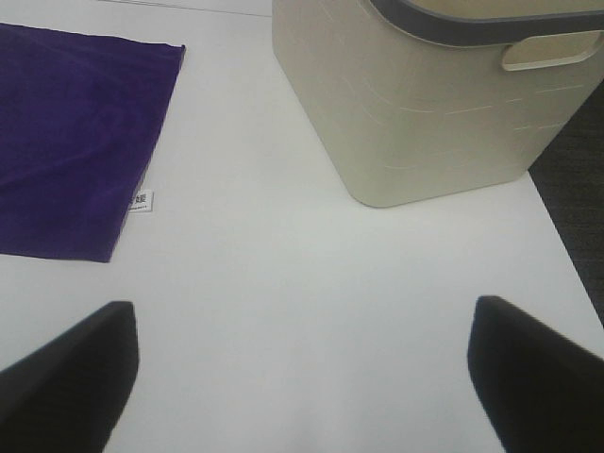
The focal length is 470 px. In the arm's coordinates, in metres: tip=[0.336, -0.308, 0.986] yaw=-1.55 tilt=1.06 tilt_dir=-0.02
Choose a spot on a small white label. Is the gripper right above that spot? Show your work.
Small white label: pixel (143, 198)
Spot straight below the gripper: below the image
Error right in the image ≈ -0.123 m
Error up in the image ≈ 0.243 m
Image right, in the arm's axes = (cos(yaw), sin(yaw)) = (cos(-1.55), sin(-1.55)) = (0.021, -1.000)
Image up, in the arm's axes = (-sin(yaw), cos(yaw)) = (1.000, 0.021)
Move = error right × image right + error up × image up = -0.123 × (0.021, -1.000) + 0.243 × (1.000, 0.021) = (0.240, 0.128) m
Target = tip + move = (0.336, -0.308) + (0.240, 0.128) = (0.576, -0.180) m
Distance to move = √(0.240² + 0.128²) = 0.272 m
Lined up (within 0.02 m)? 0.272 ≥ 0.02, so no
